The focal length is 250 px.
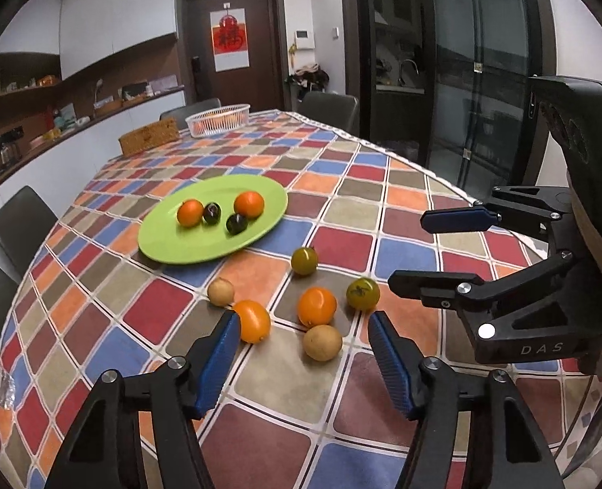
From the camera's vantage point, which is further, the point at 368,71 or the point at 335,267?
the point at 368,71

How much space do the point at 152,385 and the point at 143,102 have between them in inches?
83.61

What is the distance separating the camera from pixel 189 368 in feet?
0.235

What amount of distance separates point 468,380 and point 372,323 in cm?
5.4

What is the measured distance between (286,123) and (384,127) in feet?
5.244

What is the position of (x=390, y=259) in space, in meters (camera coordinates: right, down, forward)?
(0.097, 0.016, 0.257)

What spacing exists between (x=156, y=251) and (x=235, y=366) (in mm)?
177

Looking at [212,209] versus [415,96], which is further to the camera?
[415,96]

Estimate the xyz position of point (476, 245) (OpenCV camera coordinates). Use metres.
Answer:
(0.229, -0.001, 0.266)

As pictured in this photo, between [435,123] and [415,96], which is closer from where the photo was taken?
[435,123]

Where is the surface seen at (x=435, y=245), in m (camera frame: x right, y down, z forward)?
(0.164, 0.000, 0.271)

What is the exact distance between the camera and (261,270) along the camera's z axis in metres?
0.256

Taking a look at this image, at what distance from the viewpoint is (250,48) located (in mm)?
1823

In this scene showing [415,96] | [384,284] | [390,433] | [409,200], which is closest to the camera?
[390,433]

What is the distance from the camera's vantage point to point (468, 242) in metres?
0.271

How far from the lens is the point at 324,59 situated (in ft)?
5.932

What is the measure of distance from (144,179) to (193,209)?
0.371 meters

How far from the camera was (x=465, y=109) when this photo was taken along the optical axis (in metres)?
0.964

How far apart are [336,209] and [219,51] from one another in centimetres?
241.0

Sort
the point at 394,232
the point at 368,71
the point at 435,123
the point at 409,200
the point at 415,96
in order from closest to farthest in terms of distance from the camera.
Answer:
1. the point at 394,232
2. the point at 409,200
3. the point at 435,123
4. the point at 368,71
5. the point at 415,96

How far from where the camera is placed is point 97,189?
0.558 metres

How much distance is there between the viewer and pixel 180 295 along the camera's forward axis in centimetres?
23.3

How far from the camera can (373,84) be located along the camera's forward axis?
5.476 ft
